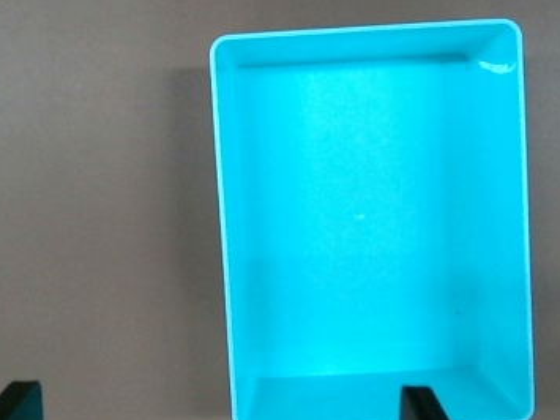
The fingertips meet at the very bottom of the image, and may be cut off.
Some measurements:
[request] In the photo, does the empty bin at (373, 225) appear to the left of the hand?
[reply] Nope.
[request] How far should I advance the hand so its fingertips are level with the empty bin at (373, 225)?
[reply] 40.5 cm.
